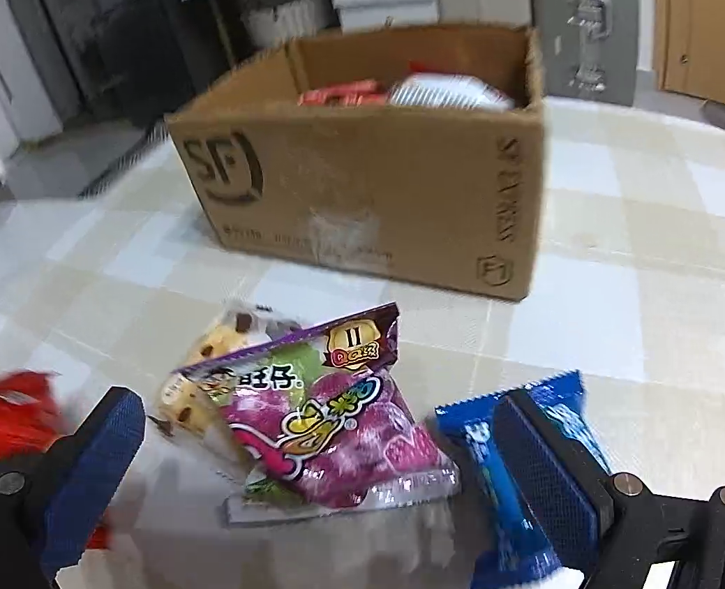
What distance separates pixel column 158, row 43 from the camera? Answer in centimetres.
That's 180.0 centimetres.

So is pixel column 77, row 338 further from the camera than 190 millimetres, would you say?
Yes

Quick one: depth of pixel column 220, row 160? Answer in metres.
Pixel column 220, row 160 sits about 0.252 metres away.

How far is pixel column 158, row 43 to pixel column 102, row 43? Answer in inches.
Approximately 20.5 inches.

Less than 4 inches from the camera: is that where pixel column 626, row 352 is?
No

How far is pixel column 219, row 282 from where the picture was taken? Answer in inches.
Maybe 11.9 inches.

